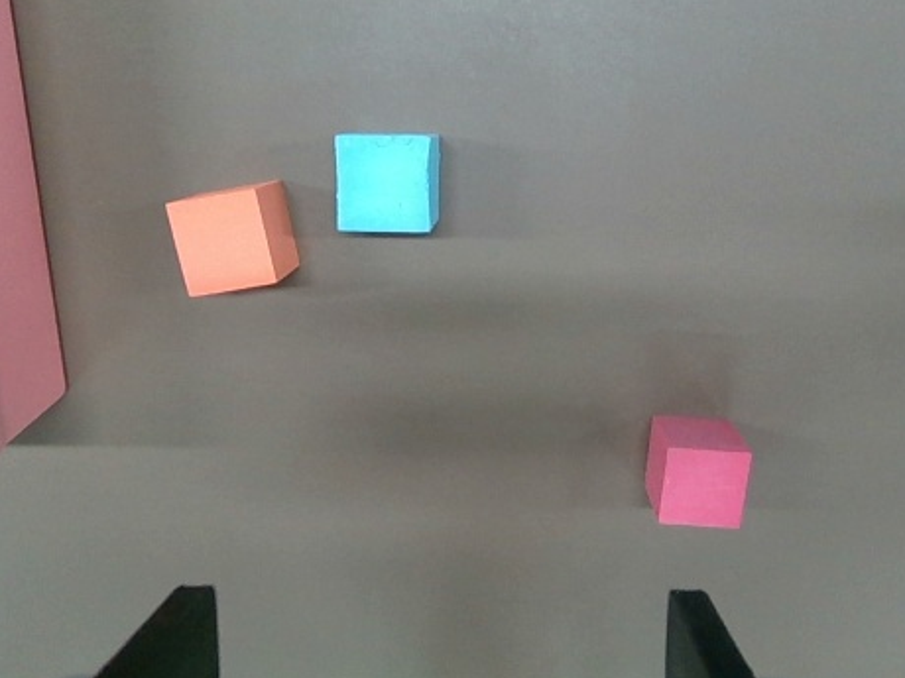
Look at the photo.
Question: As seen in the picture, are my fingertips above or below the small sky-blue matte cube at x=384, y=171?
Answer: below

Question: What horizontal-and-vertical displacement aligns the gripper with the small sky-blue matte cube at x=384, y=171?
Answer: 5.8 centimeters left, 12.6 centimeters up

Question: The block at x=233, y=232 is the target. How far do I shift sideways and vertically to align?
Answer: 15.6 centimeters left, 8.9 centimeters up

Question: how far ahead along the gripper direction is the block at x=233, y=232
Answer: 32.7 centimeters

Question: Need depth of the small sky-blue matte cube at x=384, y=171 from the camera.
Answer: 47.0 centimeters

